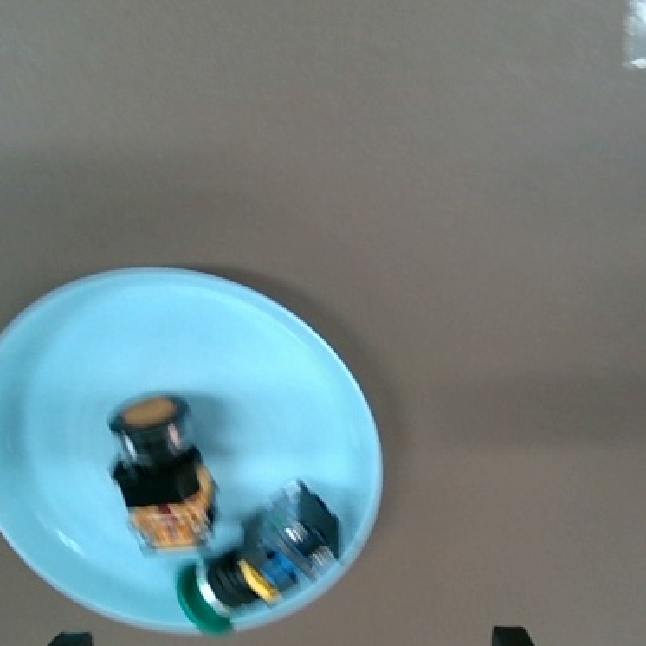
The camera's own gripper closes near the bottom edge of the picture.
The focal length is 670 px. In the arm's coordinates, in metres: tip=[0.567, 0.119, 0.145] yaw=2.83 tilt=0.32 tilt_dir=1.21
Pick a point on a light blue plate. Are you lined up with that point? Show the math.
Light blue plate: pixel (283, 414)
Going straight down, the gripper lands at: (320, 392)
Offset right in the picture ≈ -0.018 m
Offset up in the picture ≈ -0.012 m
Picture right, in the arm's axes = (cos(yaw), sin(yaw)) = (cos(2.83), sin(2.83)) = (-0.952, 0.307)
Picture up, in the arm's axes = (-sin(yaw), cos(yaw)) = (-0.307, -0.952)
Move = offset right * picture right + offset up * picture up = -0.018 * (-0.952, 0.307) + (-0.012) * (-0.307, -0.952) = (0.021, 0.006) m
Target = tip + move = (0.567, 0.119) + (0.021, 0.006) = (0.588, 0.125) m
Distance to move = sqrt(0.021^2 + 0.006^2) = 0.022 m
Lined up (within 0.02 m)? 0.022 >= 0.02, so no
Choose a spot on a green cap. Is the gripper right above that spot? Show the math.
Green cap: pixel (201, 613)
Going straight down, the gripper lands at: (320, 392)
Offset right in the picture ≈ -0.059 m
Offset up in the picture ≈ -0.103 m
Picture right, in the arm's axes = (cos(yaw), sin(yaw)) = (cos(2.83), sin(2.83)) = (-0.952, 0.307)
Picture up, in the arm's axes = (-sin(yaw), cos(yaw)) = (-0.307, -0.952)
Move = offset right * picture right + offset up * picture up = -0.059 * (-0.952, 0.307) + (-0.103) * (-0.307, -0.952) = (0.088, 0.080) m
Target = tip + move = (0.567, 0.119) + (0.088, 0.080) = (0.655, 0.199) m
Distance to move = sqrt(0.088^2 + 0.080^2) = 0.119 m
Lined up (within 0.02 m)? 0.119 >= 0.02, so no
